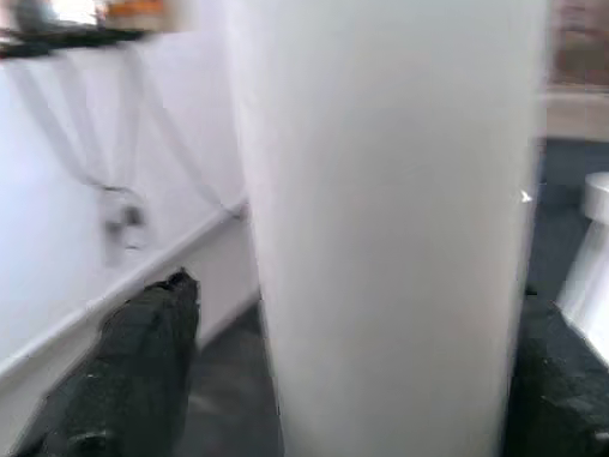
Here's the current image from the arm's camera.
Taking depth into account, the point at (477,397) and the point at (323,396) are 0.02 m apart.
The distance between the lens and the point at (339,148) is 0.06 m.
Looking through the camera, the point at (273,241) is about 0.06 m away.
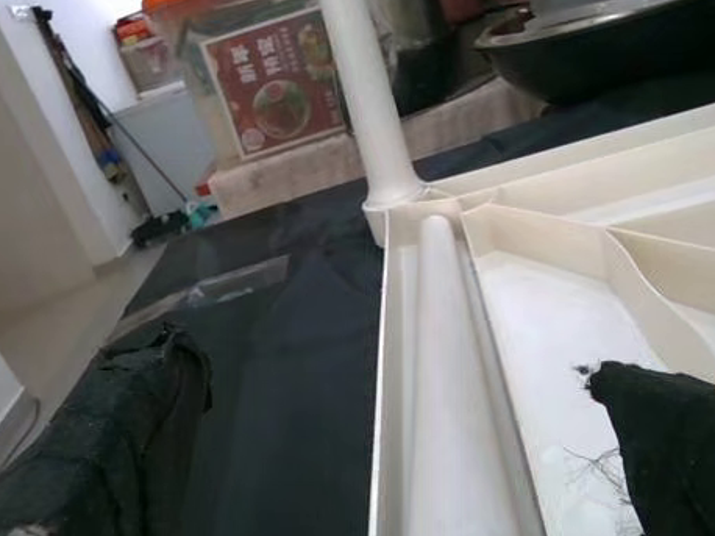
Taking depth into account, the point at (270,464) and the point at (628,463) are 0.22 m apart.
The distance between the lens and the point at (367,61) is 0.45 m.
Looking through the camera, the point at (166,388) is about 0.09 m away.
